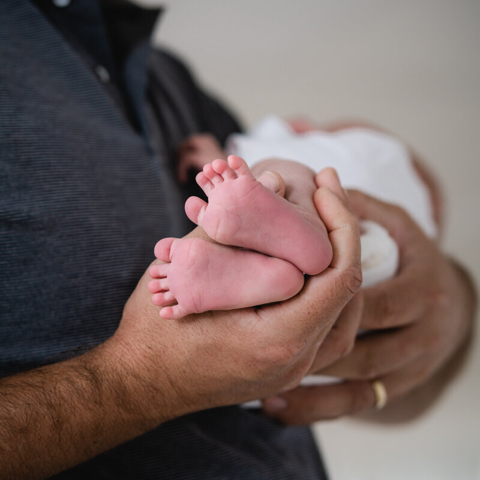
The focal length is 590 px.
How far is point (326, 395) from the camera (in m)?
0.497
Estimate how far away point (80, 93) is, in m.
0.519
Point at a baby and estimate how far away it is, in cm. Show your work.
Location: (276, 221)
Edge pixels: (151, 273), (408, 156)
Span in pixels = sqrt((408 - 151)^2 + (273 - 156)^2) = 282 px
True span ≈ 17.0 cm
Depth = focal length * true span / span in pixels = 590 * 17.0 / 282 = 35.6 cm
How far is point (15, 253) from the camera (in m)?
0.411
